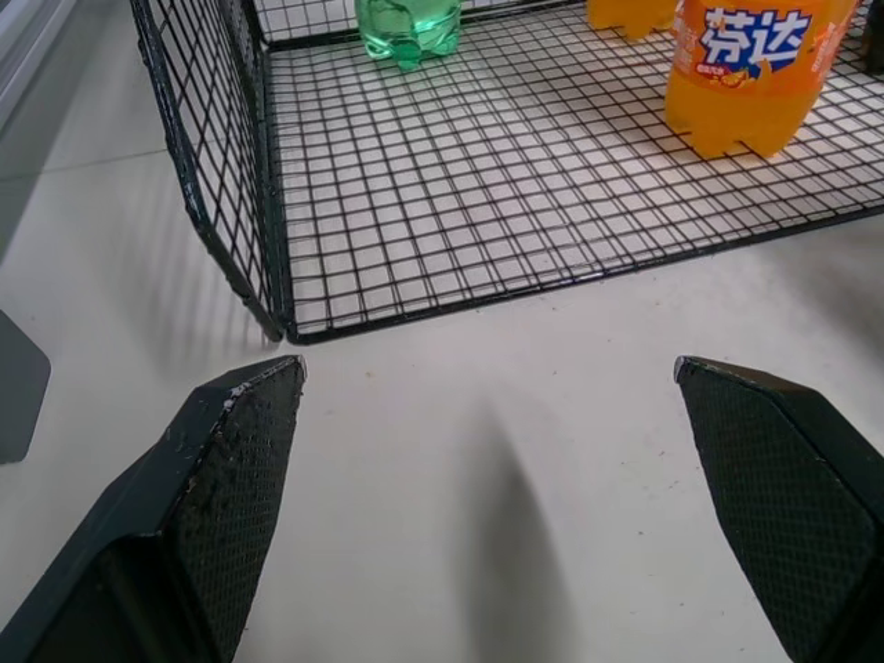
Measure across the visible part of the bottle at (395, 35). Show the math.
Real size ≈ 5.8 cm
Edge pixels: (361, 35), (459, 35)
Size in the image = 459 − 361 = 98 px
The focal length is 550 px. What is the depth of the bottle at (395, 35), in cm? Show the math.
Distance = focal length × real size / size in the image = 550 × 5.8 / 98 = 32.6 cm
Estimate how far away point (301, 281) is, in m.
0.209
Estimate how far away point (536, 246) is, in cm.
21.3
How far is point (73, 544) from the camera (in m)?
0.056
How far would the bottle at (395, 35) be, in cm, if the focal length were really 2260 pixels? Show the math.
Distance = focal length × real size / size in the image = 2260 × 5.8 / 98 = 133.8 cm
